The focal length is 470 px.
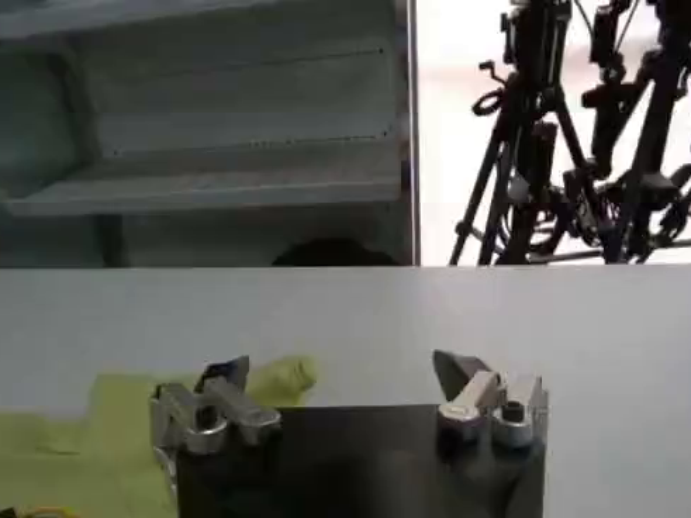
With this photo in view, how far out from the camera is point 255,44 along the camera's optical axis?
117.1cm

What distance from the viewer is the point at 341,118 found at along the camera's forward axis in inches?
47.96

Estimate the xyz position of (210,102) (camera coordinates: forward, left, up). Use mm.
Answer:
(1248, 364, 420)

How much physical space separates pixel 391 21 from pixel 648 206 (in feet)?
2.30

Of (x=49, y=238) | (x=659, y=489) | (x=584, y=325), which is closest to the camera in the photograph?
(x=659, y=489)

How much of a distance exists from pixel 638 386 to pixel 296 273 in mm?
284

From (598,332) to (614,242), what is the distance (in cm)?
79.8

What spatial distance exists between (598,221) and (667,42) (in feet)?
1.17

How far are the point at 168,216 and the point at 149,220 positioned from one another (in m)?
0.07

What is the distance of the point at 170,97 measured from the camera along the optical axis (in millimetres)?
1257

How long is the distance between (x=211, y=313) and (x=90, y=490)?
0.17 metres

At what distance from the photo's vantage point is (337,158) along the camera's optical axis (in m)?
1.09

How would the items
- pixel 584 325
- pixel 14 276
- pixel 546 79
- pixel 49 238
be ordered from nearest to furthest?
pixel 584 325 → pixel 14 276 → pixel 546 79 → pixel 49 238

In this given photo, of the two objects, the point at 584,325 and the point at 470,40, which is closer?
the point at 584,325

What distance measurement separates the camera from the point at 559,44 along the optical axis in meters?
0.76

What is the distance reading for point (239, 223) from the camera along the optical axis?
1.34 meters

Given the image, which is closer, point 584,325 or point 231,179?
point 584,325

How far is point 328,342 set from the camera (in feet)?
1.11

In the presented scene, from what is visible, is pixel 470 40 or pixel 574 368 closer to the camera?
pixel 574 368

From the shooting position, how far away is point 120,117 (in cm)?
130.1

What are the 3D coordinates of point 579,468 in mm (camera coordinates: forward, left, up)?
(230, -115, -103)

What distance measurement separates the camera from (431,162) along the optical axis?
1.26m

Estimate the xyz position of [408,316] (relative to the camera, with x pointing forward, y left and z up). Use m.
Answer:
(0.362, -0.049, -0.044)
